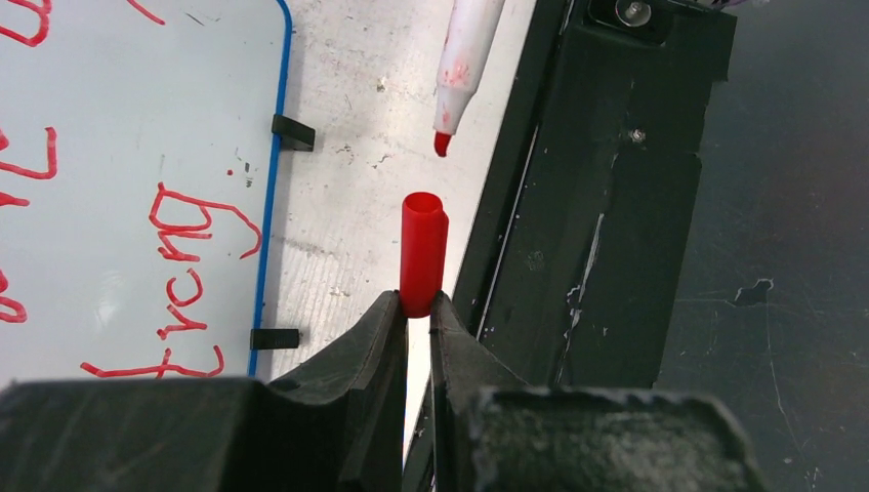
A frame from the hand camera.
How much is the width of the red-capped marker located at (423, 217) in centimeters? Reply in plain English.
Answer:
A gripper closing on the red-capped marker located at (423, 217) needs an opening of about 1.2 centimetres.
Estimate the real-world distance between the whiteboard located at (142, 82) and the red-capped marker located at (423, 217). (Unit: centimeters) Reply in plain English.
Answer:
The real-world distance between the whiteboard located at (142, 82) and the red-capped marker located at (423, 217) is approximately 20.5 centimetres.
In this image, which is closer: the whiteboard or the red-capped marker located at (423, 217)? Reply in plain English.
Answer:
Of the two, the whiteboard and the red-capped marker located at (423, 217), the one nearest the camera is the red-capped marker.
